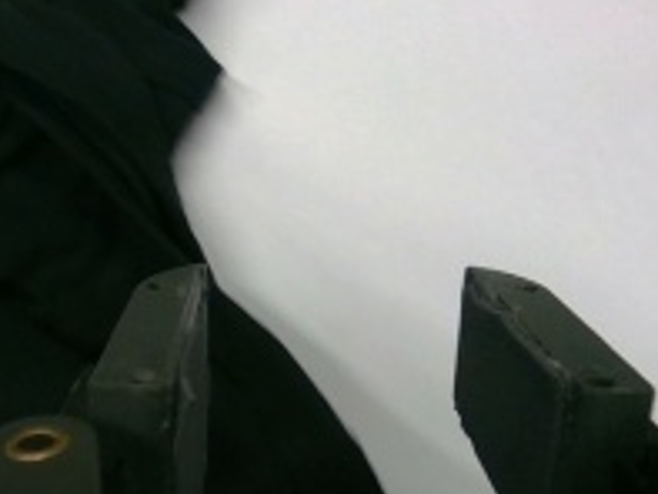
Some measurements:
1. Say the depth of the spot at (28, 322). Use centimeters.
19.9 cm
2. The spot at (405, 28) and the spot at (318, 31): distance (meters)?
0.031 m
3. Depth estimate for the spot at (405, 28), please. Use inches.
10.4 in
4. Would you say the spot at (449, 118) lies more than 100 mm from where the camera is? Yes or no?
Yes
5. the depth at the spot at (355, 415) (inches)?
7.9 in
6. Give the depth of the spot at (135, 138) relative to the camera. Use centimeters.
22.2 cm
